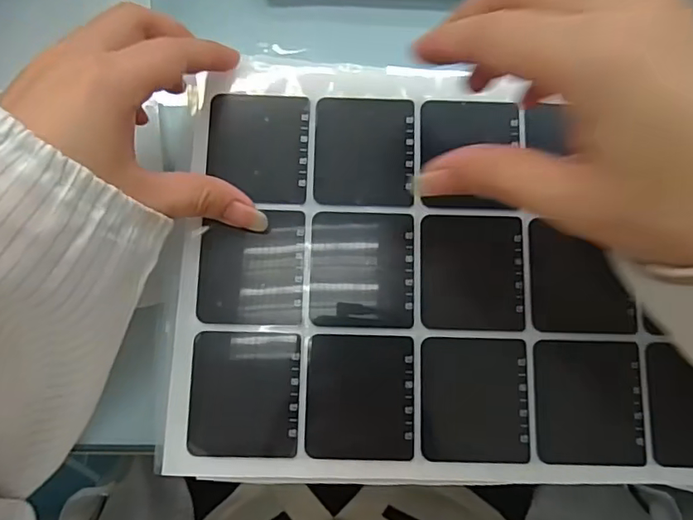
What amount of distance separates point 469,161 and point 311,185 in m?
0.095

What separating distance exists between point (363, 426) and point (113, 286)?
125 mm

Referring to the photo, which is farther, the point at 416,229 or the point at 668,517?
the point at 668,517

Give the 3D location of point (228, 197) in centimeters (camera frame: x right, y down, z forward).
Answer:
(-5.4, -2.9, 24.2)

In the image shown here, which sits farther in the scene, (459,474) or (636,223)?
(459,474)

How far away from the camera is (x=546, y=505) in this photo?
34.9 cm

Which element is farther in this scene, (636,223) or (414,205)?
(414,205)

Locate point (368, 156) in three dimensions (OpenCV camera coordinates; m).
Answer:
(0.011, -0.051, 0.264)

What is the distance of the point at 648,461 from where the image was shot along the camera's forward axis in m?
0.245

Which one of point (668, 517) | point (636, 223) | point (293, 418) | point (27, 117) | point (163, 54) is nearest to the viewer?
point (636, 223)

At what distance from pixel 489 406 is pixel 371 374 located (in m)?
0.057

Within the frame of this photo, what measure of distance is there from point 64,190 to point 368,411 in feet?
0.514

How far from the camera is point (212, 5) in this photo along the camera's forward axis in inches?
13.52

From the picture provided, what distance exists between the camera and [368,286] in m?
0.255

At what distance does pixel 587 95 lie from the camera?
14.9cm

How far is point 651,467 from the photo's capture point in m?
0.245

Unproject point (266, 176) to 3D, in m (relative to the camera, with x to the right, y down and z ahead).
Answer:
(-0.040, -0.041, 0.260)

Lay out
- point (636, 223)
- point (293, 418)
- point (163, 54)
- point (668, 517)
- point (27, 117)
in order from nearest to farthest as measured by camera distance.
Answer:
point (636, 223) → point (27, 117) → point (163, 54) → point (293, 418) → point (668, 517)

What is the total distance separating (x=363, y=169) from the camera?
26.3 centimetres

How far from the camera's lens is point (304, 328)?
0.250m

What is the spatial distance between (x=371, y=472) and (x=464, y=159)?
0.145 m

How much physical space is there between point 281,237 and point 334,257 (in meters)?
0.028

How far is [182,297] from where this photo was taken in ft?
0.819
